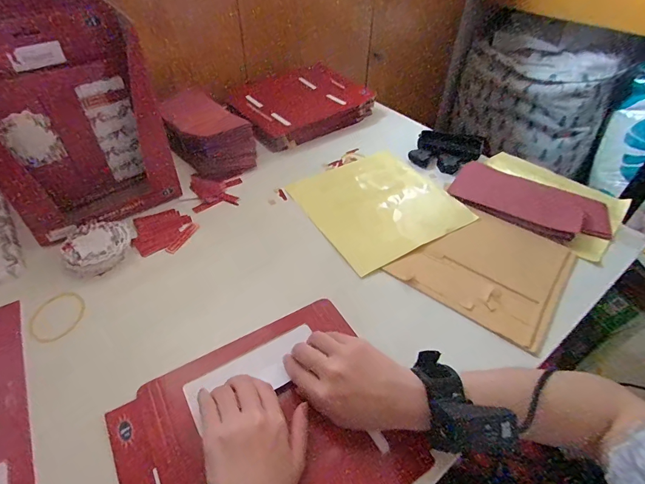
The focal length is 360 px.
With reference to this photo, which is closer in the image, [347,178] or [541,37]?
[347,178]

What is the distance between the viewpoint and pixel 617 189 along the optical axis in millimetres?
1245

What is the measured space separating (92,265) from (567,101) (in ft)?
4.60

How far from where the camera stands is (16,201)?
17.16 inches

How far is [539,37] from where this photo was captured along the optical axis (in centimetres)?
120.7

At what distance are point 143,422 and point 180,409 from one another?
3.4 centimetres

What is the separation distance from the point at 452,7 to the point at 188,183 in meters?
1.19

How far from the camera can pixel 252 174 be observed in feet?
2.05

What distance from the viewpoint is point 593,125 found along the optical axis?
122.8 centimetres

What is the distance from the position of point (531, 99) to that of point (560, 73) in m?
0.12

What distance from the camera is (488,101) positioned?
4.460ft

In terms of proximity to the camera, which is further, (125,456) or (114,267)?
(114,267)

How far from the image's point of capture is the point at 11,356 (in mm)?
374

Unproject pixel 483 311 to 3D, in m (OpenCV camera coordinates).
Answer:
(0.192, 0.083, 0.435)

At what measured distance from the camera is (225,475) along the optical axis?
263 mm

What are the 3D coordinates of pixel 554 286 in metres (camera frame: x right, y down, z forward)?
(0.292, 0.056, 0.463)

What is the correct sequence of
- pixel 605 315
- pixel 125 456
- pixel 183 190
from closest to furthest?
1. pixel 125 456
2. pixel 183 190
3. pixel 605 315

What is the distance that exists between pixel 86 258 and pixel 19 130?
6.71 inches

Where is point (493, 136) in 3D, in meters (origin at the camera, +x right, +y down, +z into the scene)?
(0.647, -0.397, 1.402)

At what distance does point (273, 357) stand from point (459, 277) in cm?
25.6

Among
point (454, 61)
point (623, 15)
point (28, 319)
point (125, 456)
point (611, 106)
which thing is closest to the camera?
point (125, 456)

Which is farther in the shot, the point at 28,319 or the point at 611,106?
the point at 611,106

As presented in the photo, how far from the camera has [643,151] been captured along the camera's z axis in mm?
1152
